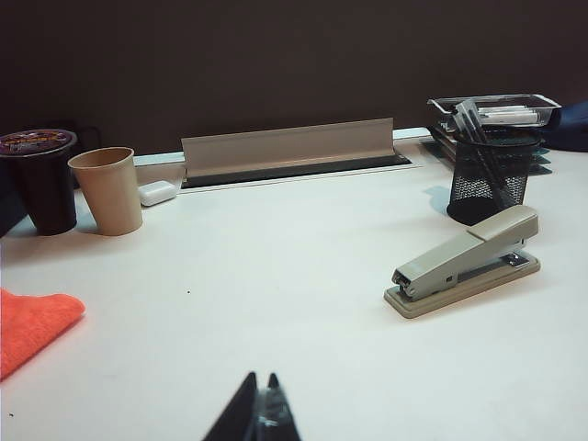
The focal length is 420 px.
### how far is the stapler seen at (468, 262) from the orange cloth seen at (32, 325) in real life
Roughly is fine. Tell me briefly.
Approximately 15in.

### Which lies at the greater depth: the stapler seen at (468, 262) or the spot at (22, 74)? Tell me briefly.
The spot at (22, 74) is more distant.

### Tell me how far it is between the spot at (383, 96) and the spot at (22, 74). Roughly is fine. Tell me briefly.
Close to 24in.

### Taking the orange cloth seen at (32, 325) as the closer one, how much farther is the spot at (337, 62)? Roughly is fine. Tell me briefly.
The spot at (337, 62) sits 15in further back.

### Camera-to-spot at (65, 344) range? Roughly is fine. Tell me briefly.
About 14in from the camera.

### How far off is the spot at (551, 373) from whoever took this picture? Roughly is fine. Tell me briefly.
The camera is 12in from the spot at (551, 373).

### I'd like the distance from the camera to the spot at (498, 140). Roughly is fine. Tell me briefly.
Approximately 19in.

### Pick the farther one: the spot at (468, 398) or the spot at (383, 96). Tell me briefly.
The spot at (383, 96), by depth.

